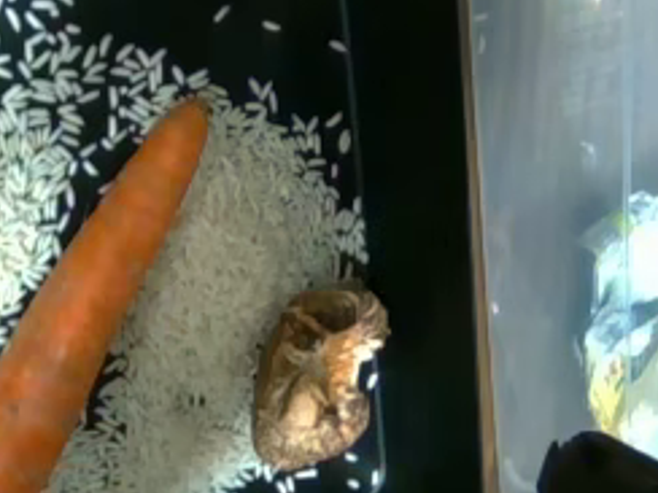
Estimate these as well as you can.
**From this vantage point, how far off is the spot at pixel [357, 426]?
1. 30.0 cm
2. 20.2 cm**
1. 30.0 cm

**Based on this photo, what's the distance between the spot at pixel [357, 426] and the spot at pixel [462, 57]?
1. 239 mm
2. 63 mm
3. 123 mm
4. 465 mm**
3. 123 mm

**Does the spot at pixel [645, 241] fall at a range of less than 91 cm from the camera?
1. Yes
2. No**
1. Yes

